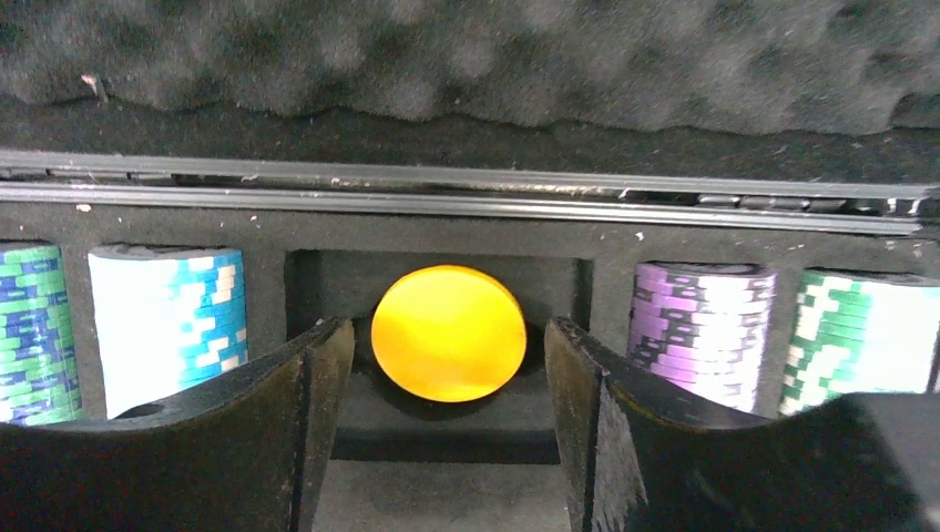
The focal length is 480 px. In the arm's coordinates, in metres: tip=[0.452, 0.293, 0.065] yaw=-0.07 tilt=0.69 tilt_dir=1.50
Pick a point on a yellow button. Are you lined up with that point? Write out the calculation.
Yellow button: pixel (448, 326)
Spot straight below the gripper: (445, 327)
Error right in the image ≈ 0.001 m
Error up in the image ≈ 0.001 m
Image right, in the arm's axes = (cos(yaw), sin(yaw)) = (cos(-0.07), sin(-0.07)) = (0.998, -0.070)
Image up, in the arm's axes = (-sin(yaw), cos(yaw)) = (0.070, 0.998)
Move = error right × image right + error up × image up = 0.001 × (0.998, -0.070) + 0.001 × (0.070, 0.998) = (0.001, 0.001) m
New position = tip + move = (0.452, 0.293) + (0.001, 0.001) = (0.453, 0.294) m
Length of the move = √(0.001² + 0.001²) = 0.001 m
Lined up (within 0.02 m)? 0.001 < 0.02, so yes
